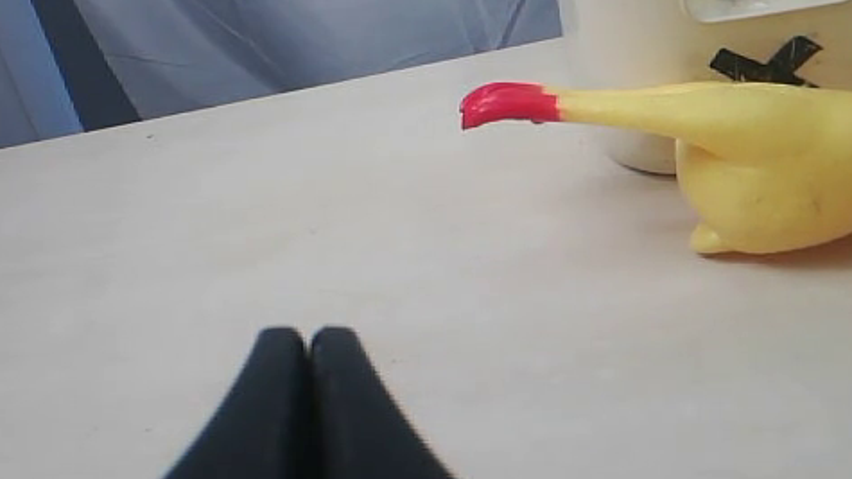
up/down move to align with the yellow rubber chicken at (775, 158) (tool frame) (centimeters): 6.4 down
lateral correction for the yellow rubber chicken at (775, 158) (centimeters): 20.1 right
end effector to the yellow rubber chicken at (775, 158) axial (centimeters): 25.5
